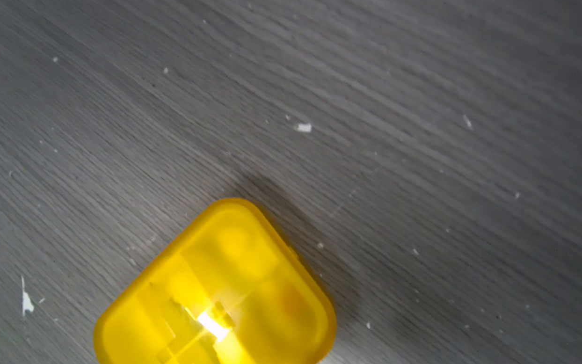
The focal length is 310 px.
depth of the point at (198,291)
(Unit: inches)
The z-distance from the camera to the point at (198,291) is 4.7 in.
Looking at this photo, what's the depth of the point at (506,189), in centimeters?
Along the camera's viewing axis, the point at (506,189) is 12.0 cm out.
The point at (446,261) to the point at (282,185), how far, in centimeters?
Between the point at (446,261) and the point at (282,185), the distance is 7.0 cm.
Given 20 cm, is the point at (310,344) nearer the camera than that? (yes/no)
Yes
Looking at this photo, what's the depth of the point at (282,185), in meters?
In this image, the depth of the point at (282,185) is roughly 0.137 m.
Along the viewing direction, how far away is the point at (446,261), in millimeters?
The range from the camera to the point at (446,261) is 123 mm.
